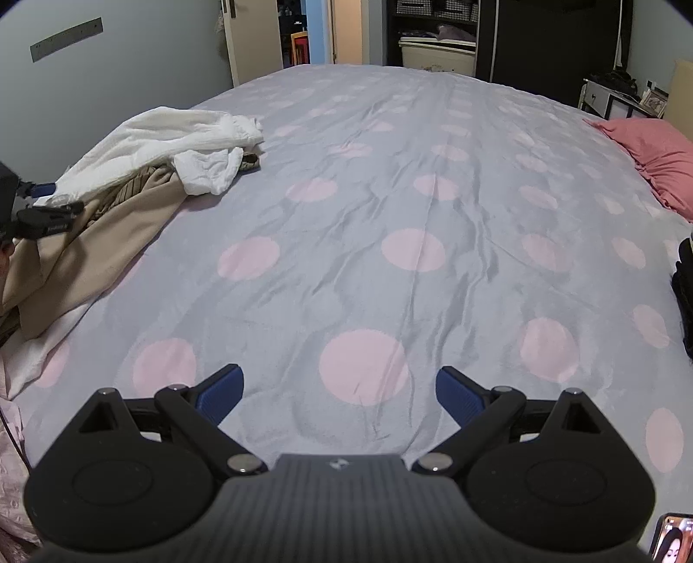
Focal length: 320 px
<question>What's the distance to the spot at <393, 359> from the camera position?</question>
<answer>I'd estimate 26.1cm.</answer>
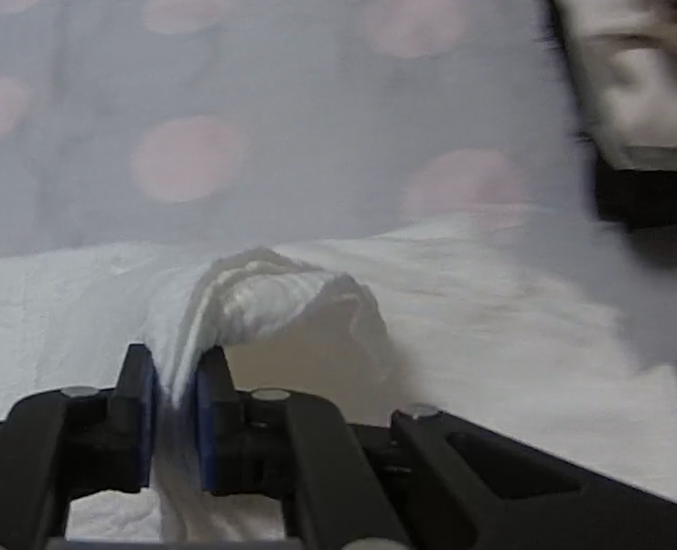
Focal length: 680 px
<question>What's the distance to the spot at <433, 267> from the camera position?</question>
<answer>I'd estimate 33.8cm.</answer>
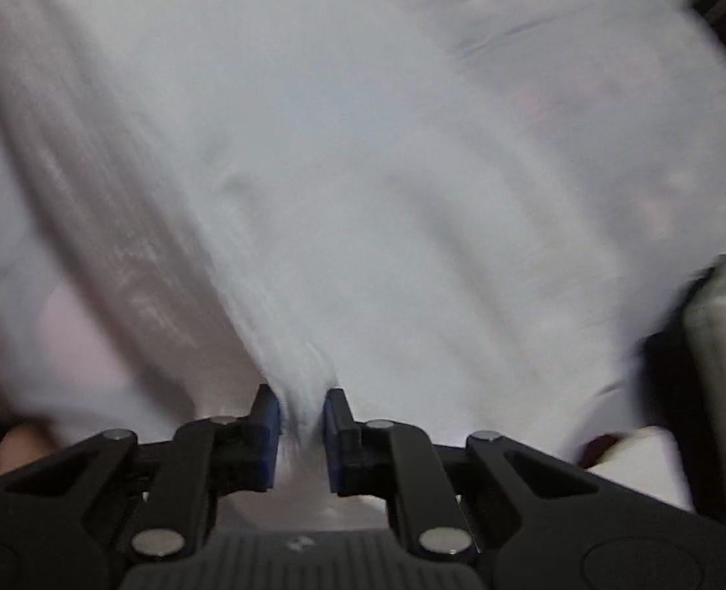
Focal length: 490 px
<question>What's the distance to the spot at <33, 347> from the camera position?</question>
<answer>I'd estimate 23.8cm.</answer>
